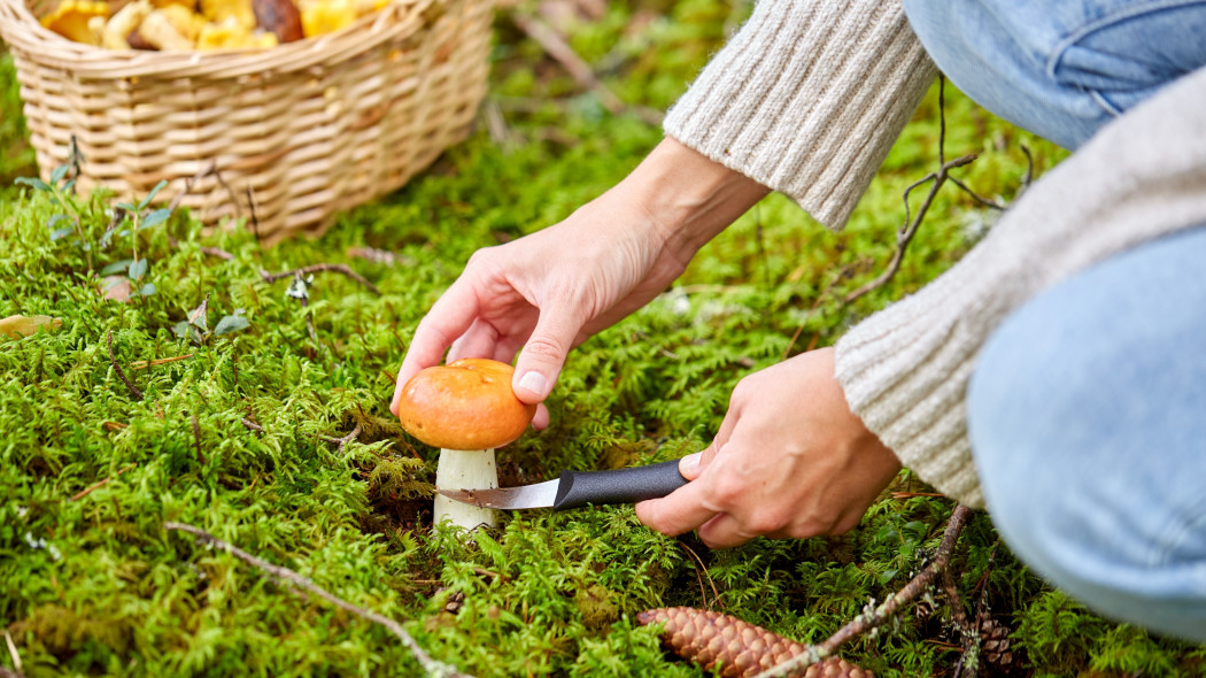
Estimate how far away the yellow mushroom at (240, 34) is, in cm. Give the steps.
Edge pixels: (197, 41), (277, 38)
Physical span: about 28.5 cm
Span in pixels = sqrt((277 - 197)^2 + (41 - 38)^2) = 80 px
Focal length: about 860 px
Distance from the camera = focal length * physical span / span in pixels = 860 * 28.5 / 80 = 306.4 cm
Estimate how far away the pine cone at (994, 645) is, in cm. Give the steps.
Edge pixels: (988, 614), (995, 667)
Physical span: about 11.4 cm
Span in pixels = sqrt((995 - 988)^2 + (667 - 614)^2) = 53 px
Distance from the camera = focal length * physical span / span in pixels = 860 * 11.4 / 53 = 185.0 cm
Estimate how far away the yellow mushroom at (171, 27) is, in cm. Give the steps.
Edge pixels: (138, 27), (197, 27)
Physical span: about 20.6 cm
Span in pixels = 197 - 138 = 59 px
Distance from the camera = focal length * physical span / span in pixels = 860 * 20.6 / 59 = 300.3 cm
